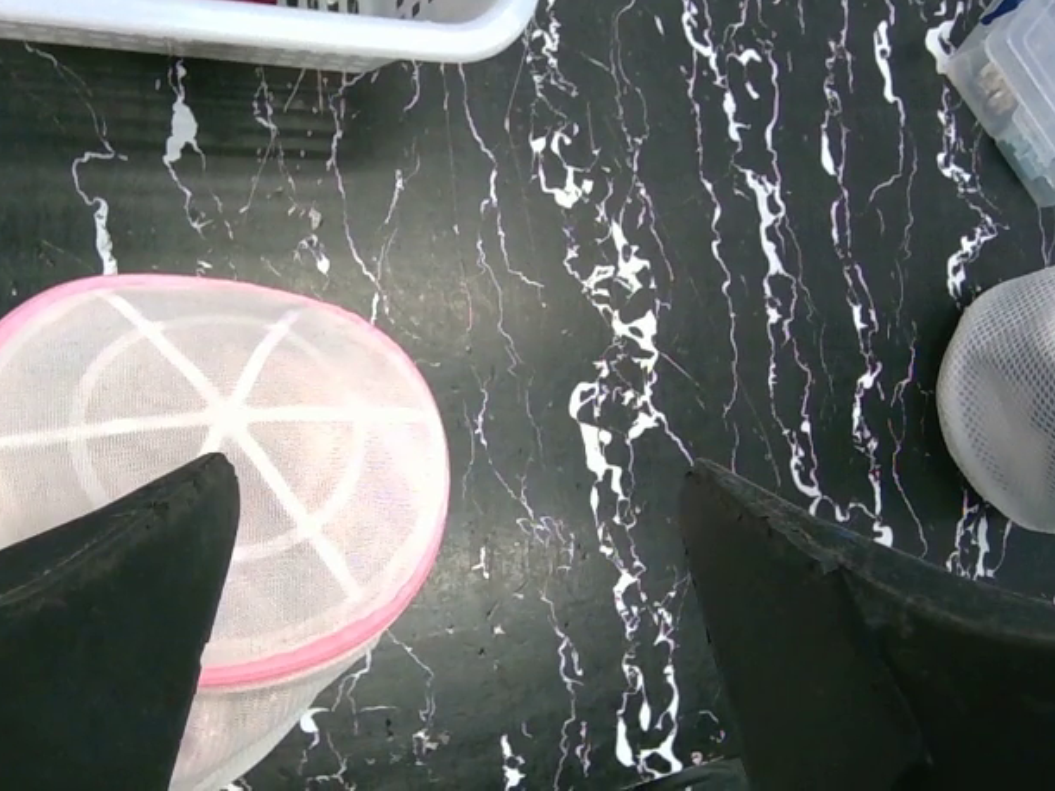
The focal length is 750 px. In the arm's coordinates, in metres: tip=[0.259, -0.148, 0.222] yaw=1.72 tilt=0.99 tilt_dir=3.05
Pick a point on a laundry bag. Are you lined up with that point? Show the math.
Laundry bag: at (138, 372)
Spot straight below the gripper: (351, 459)
Offset right in the image ~ -0.067 m
Offset up in the image ~ 0.028 m
Image right, in the arm's axes = (cos(yaw), sin(yaw)) = (cos(1.72), sin(1.72)) = (-0.149, 0.989)
Image up, in the arm's axes = (-sin(yaw), cos(yaw)) = (-0.989, -0.149)
Move = offset right * image right + offset up * image up = -0.067 * (-0.149, 0.989) + 0.028 * (-0.989, -0.149) = (-0.018, -0.070) m
Goal = tip + move = (0.259, -0.148) + (-0.018, -0.070) = (0.241, -0.218) m
Length of the move = sqrt((-0.018)**2 + (-0.070)**2) = 0.072 m
Lined up (within 0.02 m)? 0.072 >= 0.02, so no
